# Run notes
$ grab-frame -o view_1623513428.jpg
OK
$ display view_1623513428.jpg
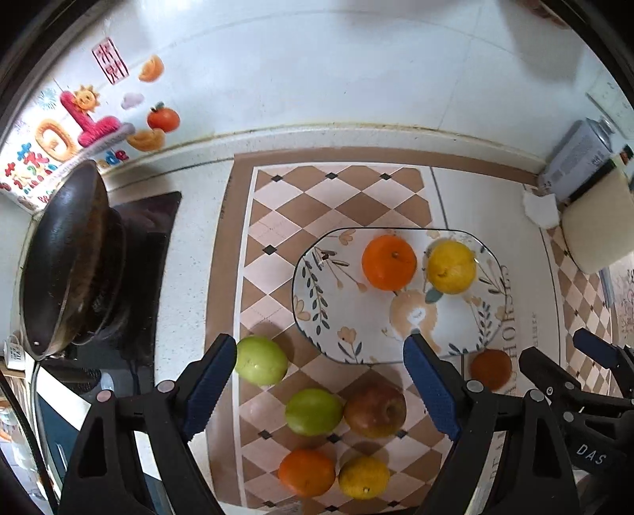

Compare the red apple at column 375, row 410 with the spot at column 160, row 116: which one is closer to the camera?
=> The red apple at column 375, row 410, I think.
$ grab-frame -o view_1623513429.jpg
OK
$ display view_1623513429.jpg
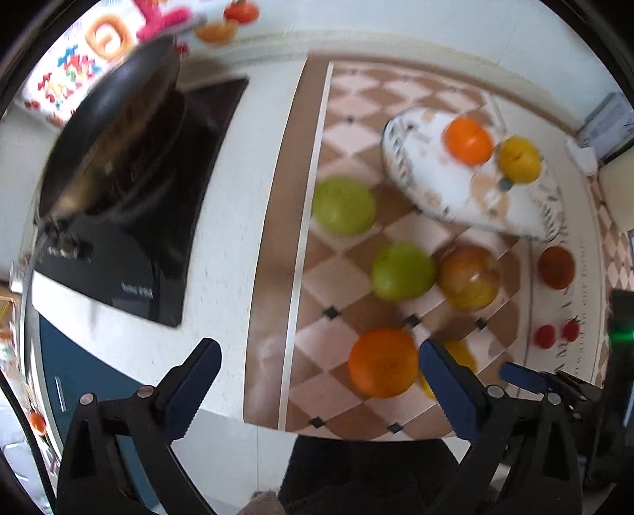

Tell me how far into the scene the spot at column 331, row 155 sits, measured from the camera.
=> Estimated at 261 mm.
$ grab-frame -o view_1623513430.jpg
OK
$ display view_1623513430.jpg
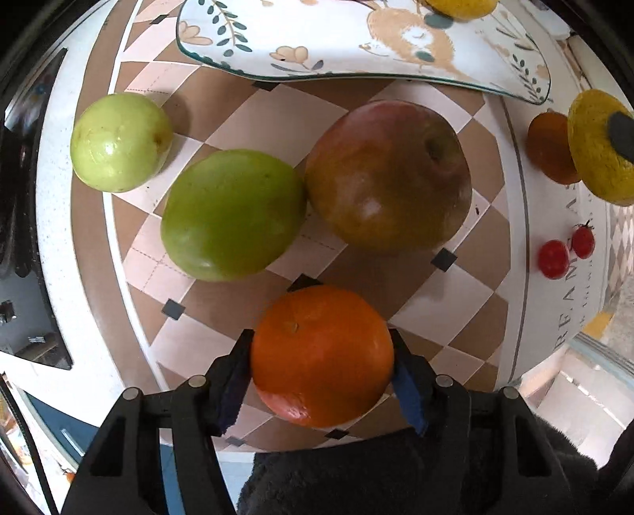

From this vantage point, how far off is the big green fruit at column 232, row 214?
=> Around 73 mm.
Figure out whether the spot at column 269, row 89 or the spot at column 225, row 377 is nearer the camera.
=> The spot at column 225, row 377 is nearer.
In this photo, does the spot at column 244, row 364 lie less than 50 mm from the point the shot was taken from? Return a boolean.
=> False
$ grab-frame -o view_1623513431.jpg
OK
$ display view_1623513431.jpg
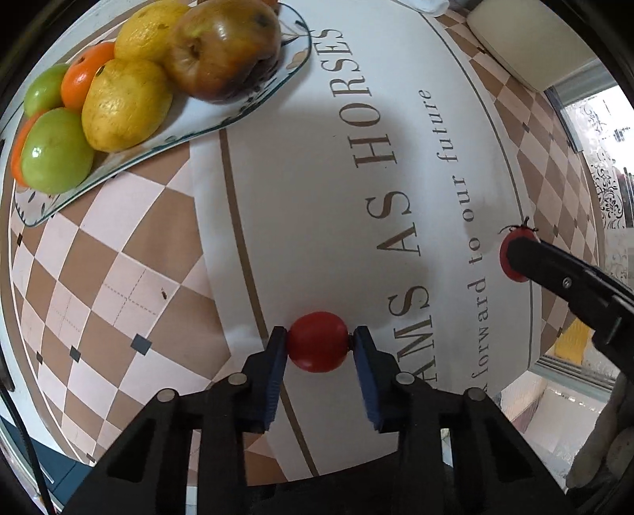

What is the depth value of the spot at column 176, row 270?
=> It's 126 mm away.
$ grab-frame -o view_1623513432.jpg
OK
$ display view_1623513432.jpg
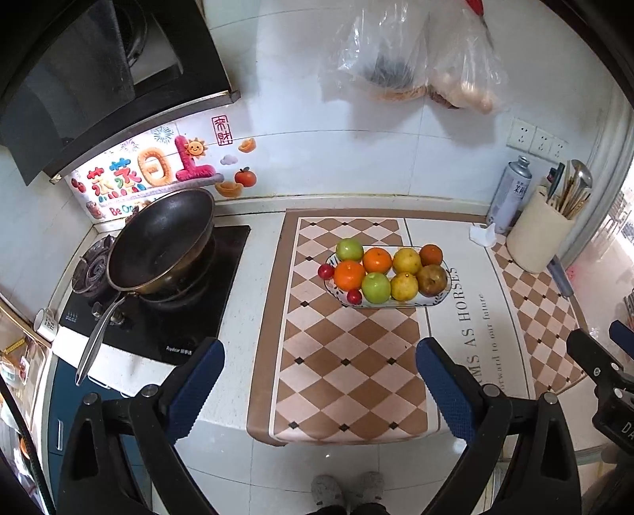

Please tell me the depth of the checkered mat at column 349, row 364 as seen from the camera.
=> Depth: 403 mm.
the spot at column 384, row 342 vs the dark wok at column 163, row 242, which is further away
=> It would be the dark wok at column 163, row 242.
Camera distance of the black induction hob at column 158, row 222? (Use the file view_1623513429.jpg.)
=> It's roughly 266 mm from the lens.
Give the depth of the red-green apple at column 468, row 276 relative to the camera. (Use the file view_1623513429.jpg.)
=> Roughly 173 mm from the viewpoint.
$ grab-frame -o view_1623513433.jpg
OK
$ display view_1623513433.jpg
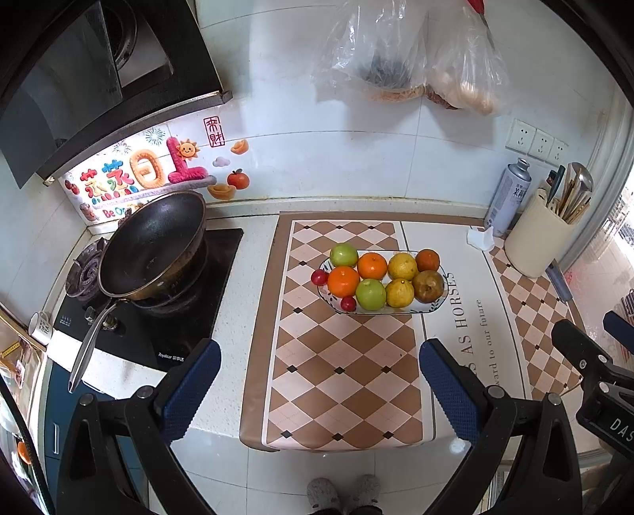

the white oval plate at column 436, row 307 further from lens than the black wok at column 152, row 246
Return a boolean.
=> False
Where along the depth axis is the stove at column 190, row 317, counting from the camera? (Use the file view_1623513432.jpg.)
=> It's 471 mm away.
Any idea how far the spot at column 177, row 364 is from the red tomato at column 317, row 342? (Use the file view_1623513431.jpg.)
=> About 92 mm apart.
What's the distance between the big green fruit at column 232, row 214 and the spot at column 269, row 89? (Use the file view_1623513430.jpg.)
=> Straight line: 80 mm.
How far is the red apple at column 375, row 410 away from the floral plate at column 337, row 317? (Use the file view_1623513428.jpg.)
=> approx 114 mm
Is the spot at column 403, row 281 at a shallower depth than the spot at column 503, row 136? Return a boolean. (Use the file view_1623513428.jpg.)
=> True
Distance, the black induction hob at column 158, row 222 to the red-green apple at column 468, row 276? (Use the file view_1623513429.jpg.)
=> Straight line: 353 mm.
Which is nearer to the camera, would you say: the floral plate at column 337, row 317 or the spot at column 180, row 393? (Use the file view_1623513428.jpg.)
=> Pretty sure it's the spot at column 180, row 393.
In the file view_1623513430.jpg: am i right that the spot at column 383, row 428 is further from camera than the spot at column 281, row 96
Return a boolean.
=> True
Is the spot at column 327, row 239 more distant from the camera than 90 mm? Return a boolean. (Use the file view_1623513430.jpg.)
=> True
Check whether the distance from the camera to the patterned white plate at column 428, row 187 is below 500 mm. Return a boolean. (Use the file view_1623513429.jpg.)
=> True
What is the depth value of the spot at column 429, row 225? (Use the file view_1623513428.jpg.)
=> 313 mm or so.
